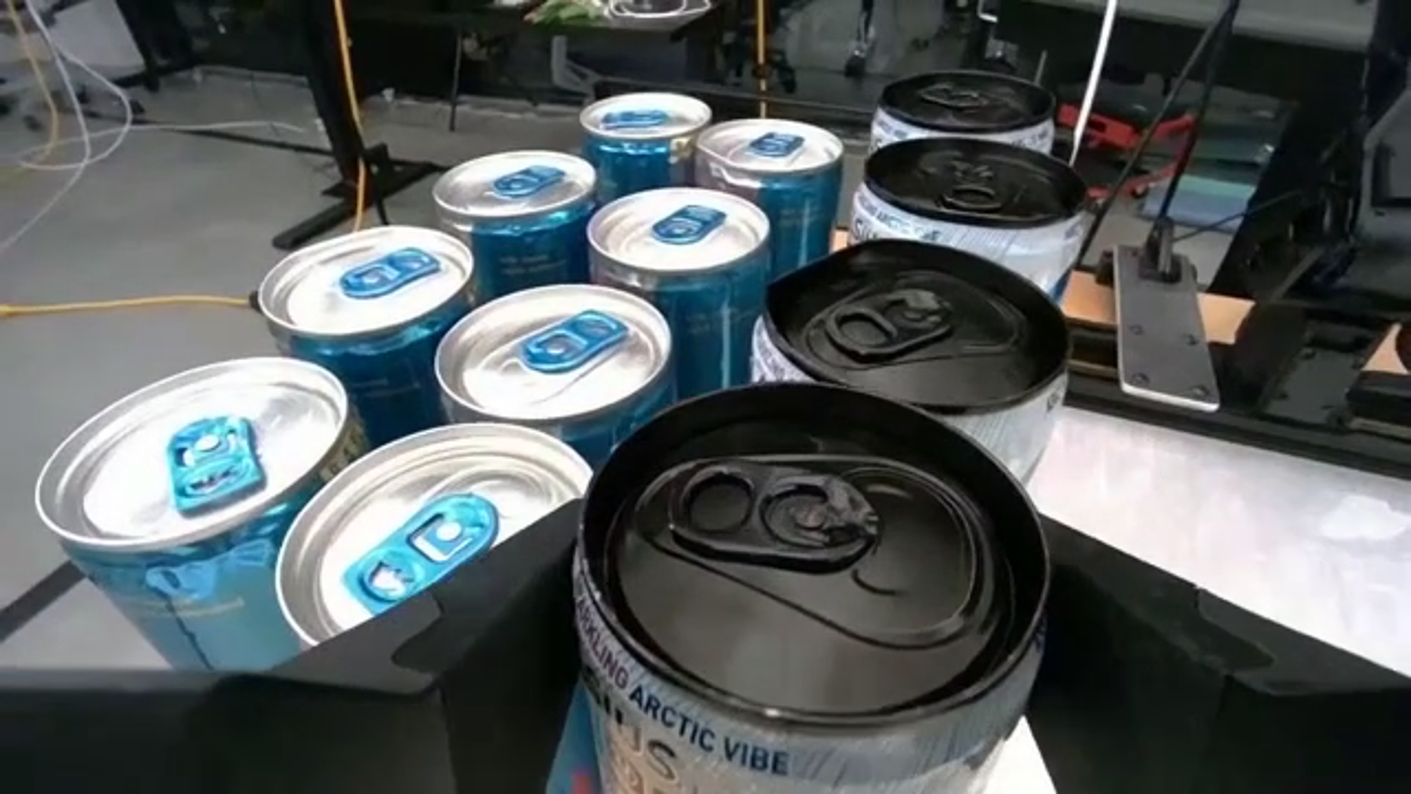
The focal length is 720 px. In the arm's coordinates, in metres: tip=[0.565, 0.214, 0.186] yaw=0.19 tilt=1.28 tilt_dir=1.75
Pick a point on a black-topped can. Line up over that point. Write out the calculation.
Black-topped can: pixel (810, 565)
Where the gripper would land: (777, 527)
Gap right in the image ≈ 0.002 m
Gap up in the image ≈ -0.023 m
Image right, in the arm's axes = (cos(yaw), sin(yaw)) = (cos(0.19), sin(0.19)) = (0.982, 0.189)
Image up, in the arm's axes = (-sin(yaw), cos(yaw)) = (-0.189, 0.982)
Move = gap right * image right + gap up * image up = 0.002 * (0.982, 0.189) + (-0.023) * (-0.189, 0.982) = (0.006, -0.022) m
Goal = tip + move = (0.565, 0.214) + (0.006, -0.022) = (0.571, 0.192) m
Distance to move = sqrt(0.006^2 + (-0.022)^2) = 0.023 m
Lined up before moving (within 0.02 m)? 0.023 >= 0.02, so no
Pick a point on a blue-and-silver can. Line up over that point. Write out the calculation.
Blue-and-silver can: pixel (173, 488)
Where the gripper would land: (777, 527)
Gap right in the image ≈ -0.105 m
Gap up in the image ≈ 0.015 m
Image right, in the arm's axes = (cos(yaw), sin(yaw)) = (cos(0.19), sin(0.19)) = (0.982, 0.189)
Image up, in the arm's axes = (-sin(yaw), cos(yaw)) = (-0.189, 0.982)
Move = gap right * image right + gap up * image up = -0.105 * (0.982, 0.189) + 0.015 * (-0.189, 0.982) = (-0.106, -0.005) m
Goal = tip + move = (0.565, 0.214) + (-0.106, -0.005) = (0.459, 0.209) m
Distance to move = sqrt((-0.106)^2 + (-0.005)^2) = 0.106 m
Lined up before moving (within 0.02 m)? 0.106 >= 0.02, so no
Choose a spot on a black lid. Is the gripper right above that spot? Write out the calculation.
Black lid: pixel (962, 179)
Where the gripper would land: (777, 527)
Gap right in the image ≈ 0.052 m
Gap up in the image ≈ 0.098 m
Image right, in the arm's axes = (cos(yaw), sin(yaw)) = (cos(0.19), sin(0.19)) = (0.982, 0.189)
Image up, in the arm's axes = (-sin(yaw), cos(yaw)) = (-0.189, 0.982)
Move = gap right * image right + gap up * image up = 0.052 * (0.982, 0.189) + 0.098 * (-0.189, 0.982) = (0.033, 0.106) m
Goal = tip + move = (0.565, 0.214) + (0.033, 0.106) = (0.598, 0.320) m
Distance to move = sqrt(0.033^2 + 0.106^2) = 0.111 m
Lined up (within 0.02 m)? 0.111 >= 0.02, so no
